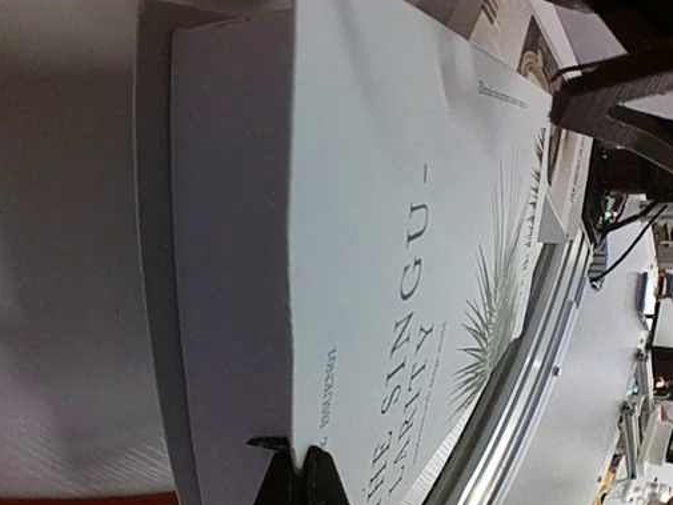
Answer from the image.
Q1. I need the depth offset of the spot at pixel [41, 25] relative to the spot at pixel [325, 216], please. In mm, please. Answer in JSON.
A1. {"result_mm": 68}

Q2. what is distance between the spot at pixel [319, 289] and the spot at pixel [41, 25]
In mm, please. Answer in JSON.
A2. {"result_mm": 170}

Q3. the depth at the spot at pixel [647, 120], in mm? Answer in JSON.
A3. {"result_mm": 113}

